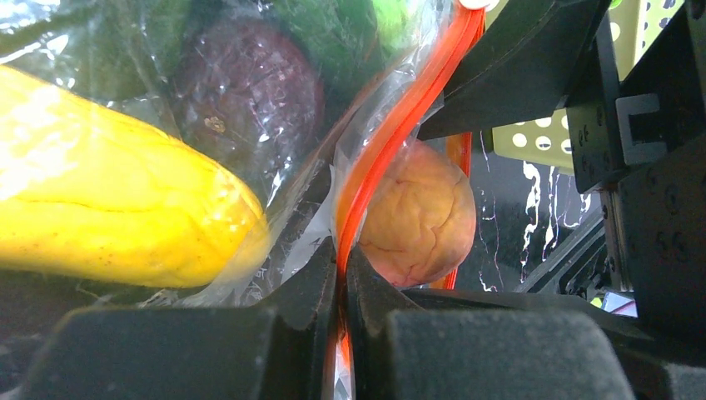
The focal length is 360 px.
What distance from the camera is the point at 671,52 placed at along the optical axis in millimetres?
98

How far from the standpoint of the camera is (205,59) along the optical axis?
5.08 inches

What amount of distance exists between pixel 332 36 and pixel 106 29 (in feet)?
0.272

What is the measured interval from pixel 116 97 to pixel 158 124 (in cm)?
1.4

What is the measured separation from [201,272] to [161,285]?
0.038 feet

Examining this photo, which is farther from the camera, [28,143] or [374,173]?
[374,173]

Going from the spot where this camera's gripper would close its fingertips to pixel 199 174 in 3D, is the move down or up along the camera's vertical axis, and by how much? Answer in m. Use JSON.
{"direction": "up", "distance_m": 0.026}

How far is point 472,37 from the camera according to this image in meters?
0.135

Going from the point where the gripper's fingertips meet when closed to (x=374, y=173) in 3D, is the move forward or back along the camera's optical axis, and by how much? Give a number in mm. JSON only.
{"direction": "back", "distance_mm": 25}

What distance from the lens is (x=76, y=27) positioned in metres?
0.106

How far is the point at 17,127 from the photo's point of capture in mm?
79

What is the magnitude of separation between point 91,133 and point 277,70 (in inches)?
2.98

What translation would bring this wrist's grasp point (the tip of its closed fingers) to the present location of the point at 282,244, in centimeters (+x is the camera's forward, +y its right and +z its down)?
(0.6, -2.5, 0.0)

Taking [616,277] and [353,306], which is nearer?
[353,306]

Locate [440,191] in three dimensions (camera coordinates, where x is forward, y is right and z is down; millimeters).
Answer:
(141, 37, -5)

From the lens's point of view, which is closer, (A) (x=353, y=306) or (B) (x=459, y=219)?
(A) (x=353, y=306)

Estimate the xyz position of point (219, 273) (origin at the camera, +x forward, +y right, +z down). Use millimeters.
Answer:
(111, -39, 22)

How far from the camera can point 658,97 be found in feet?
0.346

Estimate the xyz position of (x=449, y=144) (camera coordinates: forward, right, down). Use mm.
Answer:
(188, 53, -31)

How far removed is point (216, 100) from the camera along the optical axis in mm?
132

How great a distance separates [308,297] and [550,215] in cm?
32.1

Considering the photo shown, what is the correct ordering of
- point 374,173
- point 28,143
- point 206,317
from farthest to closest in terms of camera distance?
point 374,173 > point 28,143 > point 206,317

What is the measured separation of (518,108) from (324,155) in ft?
0.276

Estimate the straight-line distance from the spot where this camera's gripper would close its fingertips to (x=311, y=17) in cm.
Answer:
9.6

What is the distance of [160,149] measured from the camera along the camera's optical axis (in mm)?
97

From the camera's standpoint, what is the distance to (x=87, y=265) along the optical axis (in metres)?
0.089

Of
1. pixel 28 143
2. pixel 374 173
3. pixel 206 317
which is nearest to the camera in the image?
pixel 206 317
